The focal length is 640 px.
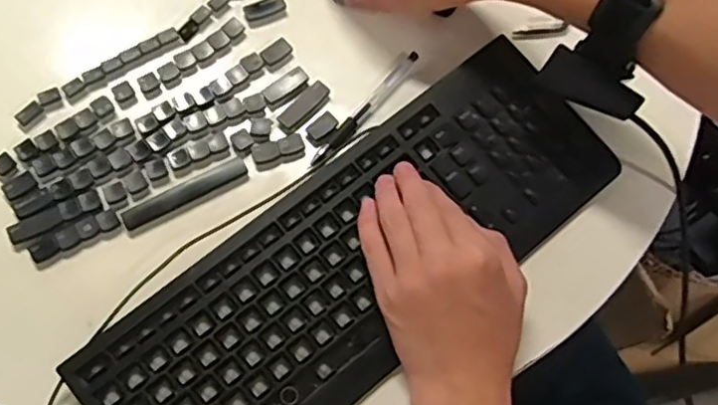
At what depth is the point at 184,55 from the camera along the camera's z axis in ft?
1.727

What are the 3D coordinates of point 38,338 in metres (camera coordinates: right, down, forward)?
(-0.227, 0.096, 0.428)

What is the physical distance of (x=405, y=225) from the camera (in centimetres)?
43.2

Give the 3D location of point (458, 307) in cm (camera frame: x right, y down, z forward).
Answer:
(6.1, 6.7, 40.4)

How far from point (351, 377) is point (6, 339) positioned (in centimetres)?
24.5

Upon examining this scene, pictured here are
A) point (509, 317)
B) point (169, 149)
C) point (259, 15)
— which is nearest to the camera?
point (509, 317)

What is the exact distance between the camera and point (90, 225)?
46.1 cm

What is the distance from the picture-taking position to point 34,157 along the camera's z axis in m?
0.479

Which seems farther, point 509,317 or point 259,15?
point 259,15

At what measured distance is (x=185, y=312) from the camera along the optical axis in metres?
0.431

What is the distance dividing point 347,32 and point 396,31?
0.135 feet

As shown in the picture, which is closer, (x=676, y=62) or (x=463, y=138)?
(x=676, y=62)

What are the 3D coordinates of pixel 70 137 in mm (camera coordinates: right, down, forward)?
(-226, -50, 488)

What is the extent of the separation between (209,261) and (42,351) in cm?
13.3

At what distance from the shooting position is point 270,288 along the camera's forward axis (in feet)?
1.462

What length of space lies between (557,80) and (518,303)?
163mm

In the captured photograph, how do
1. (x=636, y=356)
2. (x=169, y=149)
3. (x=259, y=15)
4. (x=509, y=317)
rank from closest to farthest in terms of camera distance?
(x=509, y=317) → (x=169, y=149) → (x=259, y=15) → (x=636, y=356)

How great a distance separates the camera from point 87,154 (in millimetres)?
483

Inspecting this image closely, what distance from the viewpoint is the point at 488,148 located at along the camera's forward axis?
506 millimetres

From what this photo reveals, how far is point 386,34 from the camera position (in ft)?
1.832

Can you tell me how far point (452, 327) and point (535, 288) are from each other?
109 mm

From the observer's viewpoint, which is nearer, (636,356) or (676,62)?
(676,62)

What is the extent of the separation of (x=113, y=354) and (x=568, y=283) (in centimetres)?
33.1
